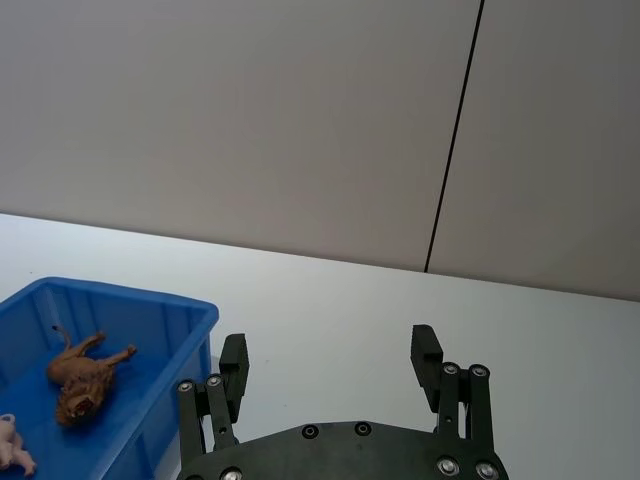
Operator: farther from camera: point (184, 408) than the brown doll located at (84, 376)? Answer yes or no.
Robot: no
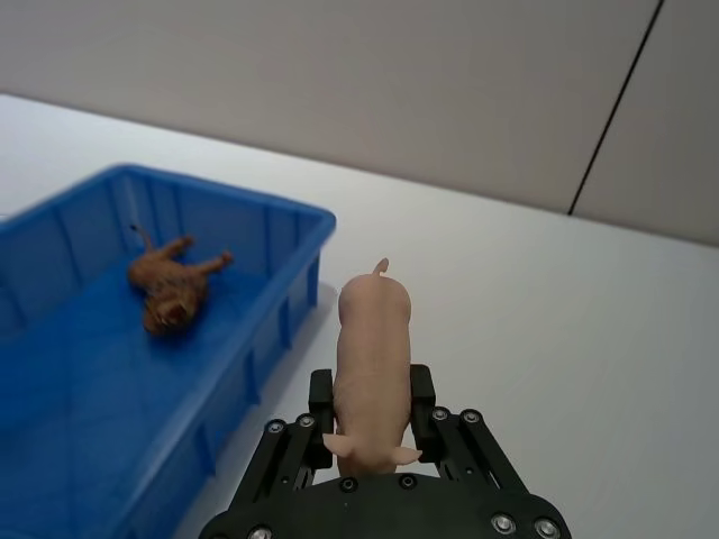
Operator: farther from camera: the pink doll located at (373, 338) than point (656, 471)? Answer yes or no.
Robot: no
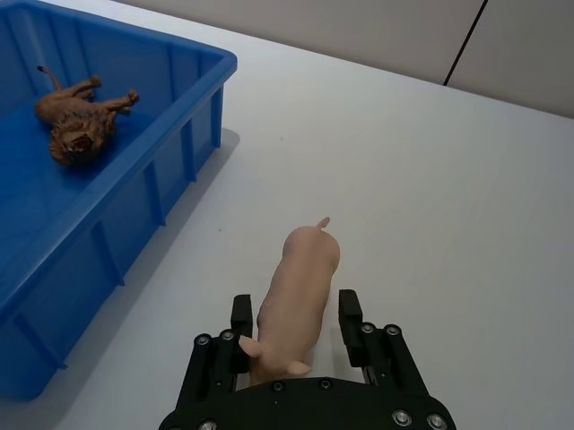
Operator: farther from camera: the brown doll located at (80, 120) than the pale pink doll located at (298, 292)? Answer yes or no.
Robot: yes
